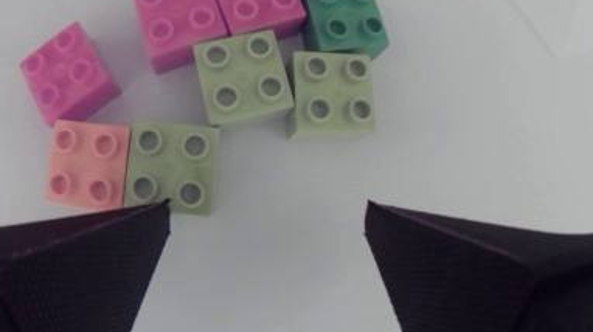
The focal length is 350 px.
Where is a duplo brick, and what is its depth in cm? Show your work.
Location: (241, 76)
Edges: (200, 87), (284, 70)
Apparent size = √((284 - 200)² + (87 - 70)²) = 86 px
True size ≈ 3.1 cm
Distance from the camera = focal length · true size / apparent size = 350 · 3.1 / 86 = 12.6 cm
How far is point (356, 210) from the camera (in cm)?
14.1
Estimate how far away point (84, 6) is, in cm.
14.4
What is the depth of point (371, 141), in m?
0.149
